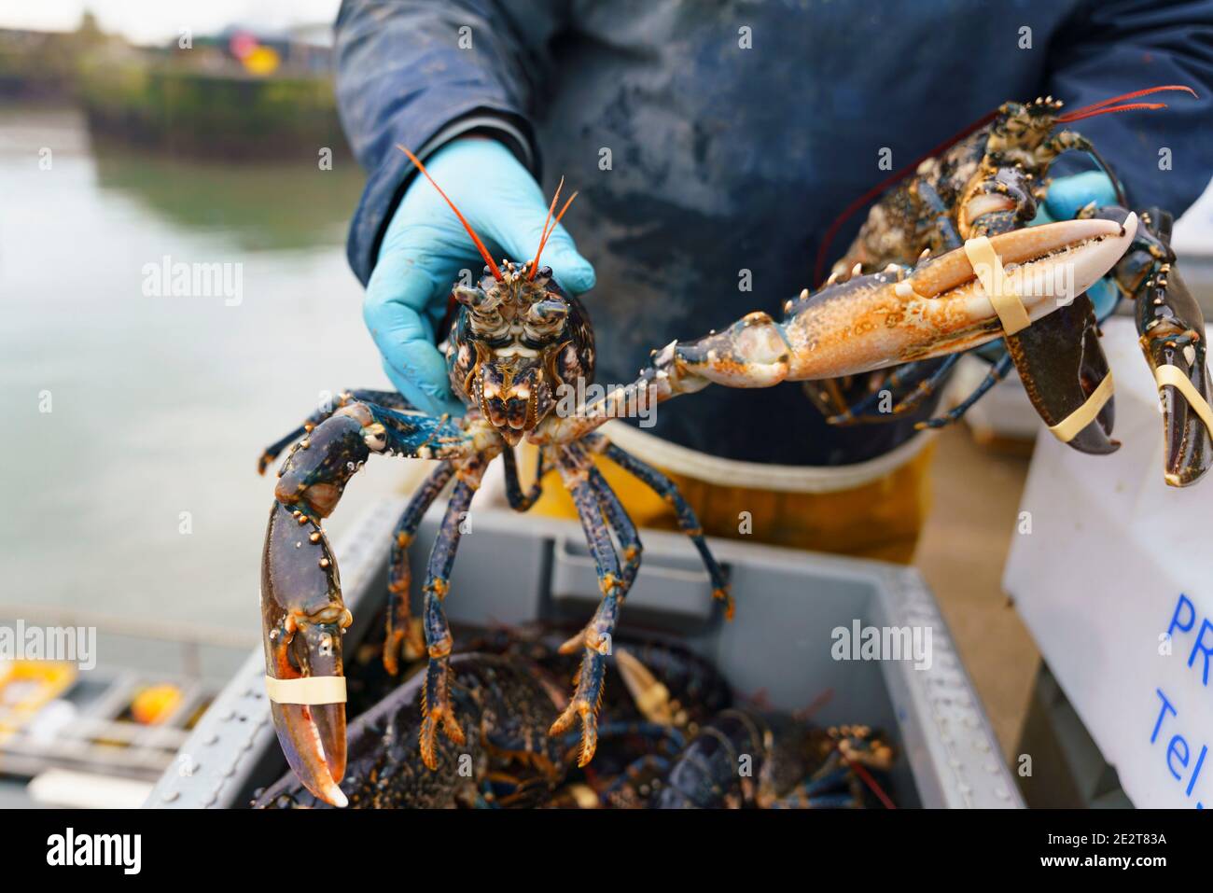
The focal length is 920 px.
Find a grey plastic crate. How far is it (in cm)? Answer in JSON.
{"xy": [668, 603], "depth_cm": 56.6}
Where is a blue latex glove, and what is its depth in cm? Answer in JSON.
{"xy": [450, 251], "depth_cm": 42.7}
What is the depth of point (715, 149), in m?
0.533
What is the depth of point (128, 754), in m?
0.672
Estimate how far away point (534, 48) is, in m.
0.533
